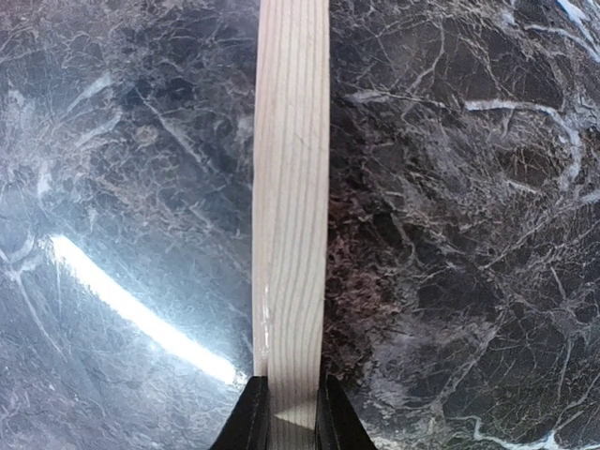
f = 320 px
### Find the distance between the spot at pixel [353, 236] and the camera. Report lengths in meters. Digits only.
0.097

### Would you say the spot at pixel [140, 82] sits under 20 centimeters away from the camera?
yep

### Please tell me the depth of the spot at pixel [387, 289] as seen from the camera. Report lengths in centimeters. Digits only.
9.8

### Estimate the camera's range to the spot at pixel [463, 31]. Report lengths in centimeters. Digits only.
8.6

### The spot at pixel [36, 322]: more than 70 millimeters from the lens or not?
yep

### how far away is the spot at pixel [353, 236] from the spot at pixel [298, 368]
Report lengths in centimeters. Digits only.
4.2

